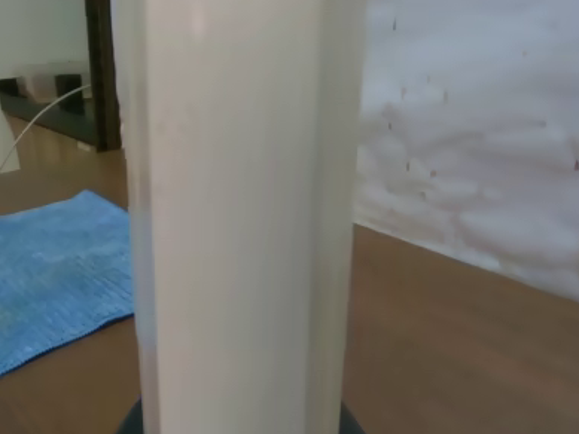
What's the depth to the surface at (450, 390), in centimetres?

33.0 centimetres

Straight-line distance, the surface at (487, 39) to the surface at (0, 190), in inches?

24.5 inches

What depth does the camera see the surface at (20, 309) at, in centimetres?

38.5 centimetres

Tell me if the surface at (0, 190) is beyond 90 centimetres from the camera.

Nope

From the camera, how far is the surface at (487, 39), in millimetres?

447 millimetres

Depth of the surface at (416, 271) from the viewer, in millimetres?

481 millimetres

